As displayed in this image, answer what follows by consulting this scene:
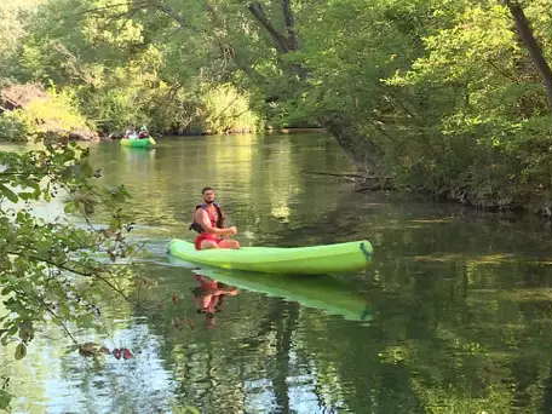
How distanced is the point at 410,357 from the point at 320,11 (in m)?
13.5

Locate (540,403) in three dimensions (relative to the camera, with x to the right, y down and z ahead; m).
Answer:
(1.95, 1.45, 5.86)

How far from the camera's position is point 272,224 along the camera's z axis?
15366 millimetres

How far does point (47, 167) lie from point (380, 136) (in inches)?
672

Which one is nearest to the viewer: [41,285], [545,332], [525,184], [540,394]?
[41,285]

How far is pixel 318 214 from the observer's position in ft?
54.6

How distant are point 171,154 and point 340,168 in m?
10.2

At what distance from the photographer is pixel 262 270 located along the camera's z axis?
35.3ft

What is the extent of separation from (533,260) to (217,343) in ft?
18.5

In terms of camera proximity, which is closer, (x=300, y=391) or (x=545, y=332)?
(x=300, y=391)

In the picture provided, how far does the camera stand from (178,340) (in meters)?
7.82

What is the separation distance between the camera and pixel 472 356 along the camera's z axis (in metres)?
7.07

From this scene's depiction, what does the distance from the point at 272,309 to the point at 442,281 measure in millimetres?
2489

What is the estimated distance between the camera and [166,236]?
1390 cm

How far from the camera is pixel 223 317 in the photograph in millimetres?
8638

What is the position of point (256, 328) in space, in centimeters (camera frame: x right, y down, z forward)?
(-20, 124, 821)

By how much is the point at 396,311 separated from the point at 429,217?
7.50 m

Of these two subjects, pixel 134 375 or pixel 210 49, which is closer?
pixel 134 375

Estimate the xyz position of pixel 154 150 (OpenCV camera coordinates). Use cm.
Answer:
(-548, -254, 3655)

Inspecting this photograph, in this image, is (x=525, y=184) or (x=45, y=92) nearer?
(x=525, y=184)

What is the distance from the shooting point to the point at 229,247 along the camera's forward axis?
37.7 feet

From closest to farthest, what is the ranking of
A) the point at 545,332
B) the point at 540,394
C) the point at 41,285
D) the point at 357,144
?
the point at 41,285, the point at 540,394, the point at 545,332, the point at 357,144

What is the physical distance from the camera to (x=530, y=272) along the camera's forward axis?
1056 cm
